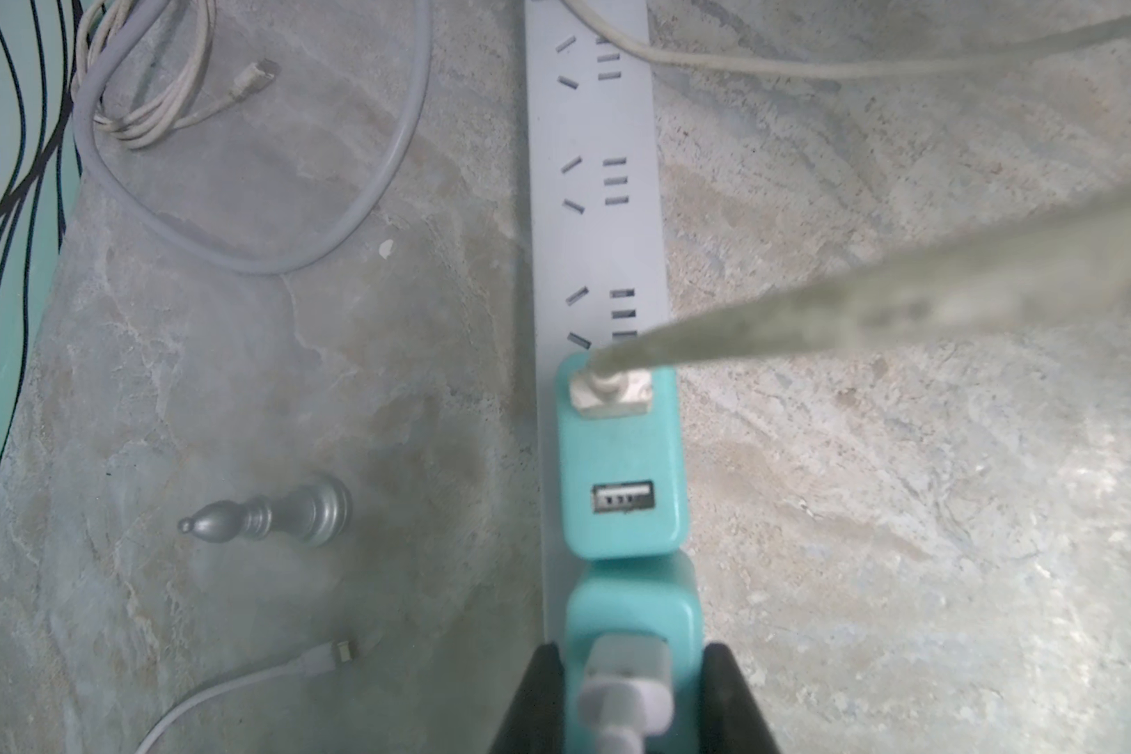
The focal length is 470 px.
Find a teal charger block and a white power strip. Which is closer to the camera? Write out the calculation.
Teal charger block: at (622, 452), depth ≈ 8.6 cm
White power strip: at (599, 252), depth ≈ 14.8 cm
Compare the depths: 8.6 < 14.8
Closer: teal charger block
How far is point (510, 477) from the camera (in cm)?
18.8
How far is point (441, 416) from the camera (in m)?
0.200
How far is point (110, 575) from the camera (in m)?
0.247
